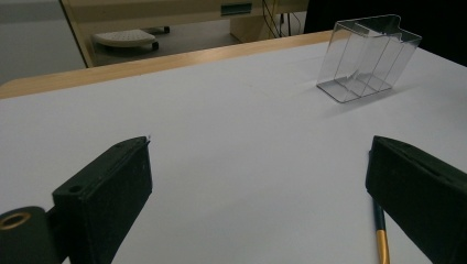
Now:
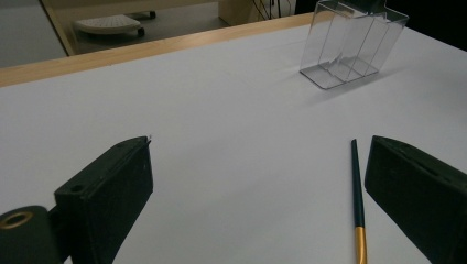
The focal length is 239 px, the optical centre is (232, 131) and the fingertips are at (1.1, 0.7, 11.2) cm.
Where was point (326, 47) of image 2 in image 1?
[342, 64]
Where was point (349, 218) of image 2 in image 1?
[370, 222]
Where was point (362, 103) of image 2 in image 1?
[377, 117]
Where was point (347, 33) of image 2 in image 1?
[363, 51]
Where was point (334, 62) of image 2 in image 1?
[350, 77]
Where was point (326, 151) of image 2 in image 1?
[343, 160]
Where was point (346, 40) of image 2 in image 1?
[362, 57]
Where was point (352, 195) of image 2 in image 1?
[372, 201]
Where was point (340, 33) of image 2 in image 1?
[357, 51]
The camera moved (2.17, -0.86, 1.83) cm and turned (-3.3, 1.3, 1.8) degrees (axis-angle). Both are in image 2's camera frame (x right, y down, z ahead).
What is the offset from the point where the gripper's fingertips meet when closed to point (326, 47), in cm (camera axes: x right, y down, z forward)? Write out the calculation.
Same point in image 1: (342, 64)
Lens distortion: small
Without the rotation = (342, 64) rotated by (3.3, -1.3, -1.8) degrees = (335, 46)
Shift in x = 335 - 326 = 9 px, too small to triangulate
Depth by eye ≈ 30.5 cm
Right of the camera = (x - centre x) × depth / focal length = (326 - 232) × 30.5 / 239 = 12.0 cm
Down from the camera = (y - centre y) × depth / focal length = (47 - 131) × 30.5 / 239 = -10.7 cm
From the fingertips = (right, down, depth) - fingertips = (12.0, -10.7, 30.5) - (1.1, 0.7, 11.2) = (10.9, -11.4, 19.3) cm
Is that point where the fingertips would close? no
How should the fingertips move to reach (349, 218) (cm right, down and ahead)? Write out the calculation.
Same point in image 1: (370, 222)
Lens distortion: small
Without the rotation = (370, 222) rotated by (3.3, -1.3, -1.8) degrees = (363, 201)
Shift in y = 201 - 218 = -17 px
Pixels from centre = 201 - 131 = 70 px
Depth = (focal length × move down - pixels from centre × move ahead) / shift = (239 × (-0.86) - 70 × 1.83) / (-17) = (-205.54 - 128.1) / (-17) = -333.64 / (-17) = 19.6 cm
Right of the camera = (x - centre x) × depth / focal length = (349 - 232) × 19.6 / 239 = 9.6 cm
Down from the camera = (y - centre y) × depth / focal length = (218 - 131) × 19.6 / 239 = 7.1 cm
From the fingertips = (right, down, depth) - fingertips = (9.6, 7.1, 19.6) - (1.1, 0.7, 11.2) = (8.5, 6.4, 8.4) cm
Is that point where the fingertips would close? no
